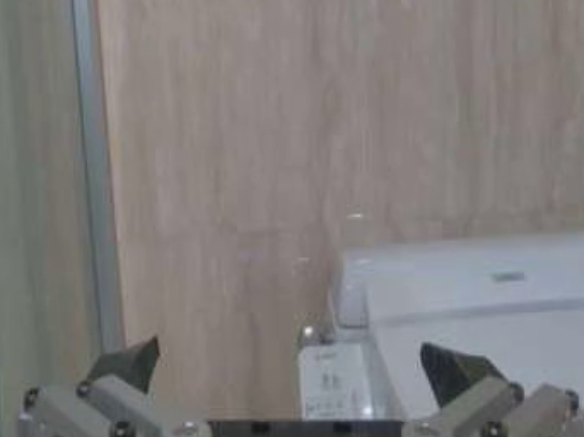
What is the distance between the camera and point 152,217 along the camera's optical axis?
958 mm

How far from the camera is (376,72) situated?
92.5cm

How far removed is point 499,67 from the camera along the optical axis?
933 millimetres

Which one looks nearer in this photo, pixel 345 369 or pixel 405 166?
pixel 345 369

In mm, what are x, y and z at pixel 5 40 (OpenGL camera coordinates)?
(-383, 179, -713)

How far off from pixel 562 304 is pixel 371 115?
38.1 centimetres

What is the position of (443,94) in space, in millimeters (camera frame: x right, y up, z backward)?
(257, 159, -936)

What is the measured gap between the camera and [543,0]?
0.916 m

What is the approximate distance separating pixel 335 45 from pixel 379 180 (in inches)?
7.50

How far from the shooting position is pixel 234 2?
0.896 m

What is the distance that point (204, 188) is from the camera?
3.121 feet

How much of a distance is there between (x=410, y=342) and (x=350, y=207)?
32.8 cm

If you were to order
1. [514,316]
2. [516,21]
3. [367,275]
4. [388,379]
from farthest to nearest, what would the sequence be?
[516,21]
[367,275]
[514,316]
[388,379]

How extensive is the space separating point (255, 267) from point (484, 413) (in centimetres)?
84.7

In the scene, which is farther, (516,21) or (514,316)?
(516,21)

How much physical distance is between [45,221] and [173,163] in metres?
0.220

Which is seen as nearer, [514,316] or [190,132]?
[514,316]

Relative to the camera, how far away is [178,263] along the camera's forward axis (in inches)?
38.35

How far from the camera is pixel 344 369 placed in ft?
2.392

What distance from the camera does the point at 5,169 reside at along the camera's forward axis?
70.1cm

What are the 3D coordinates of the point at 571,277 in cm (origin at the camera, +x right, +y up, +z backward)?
(36.7, -5.7, -73.6)

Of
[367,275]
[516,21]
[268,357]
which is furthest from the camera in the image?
[268,357]

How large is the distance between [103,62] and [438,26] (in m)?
0.564
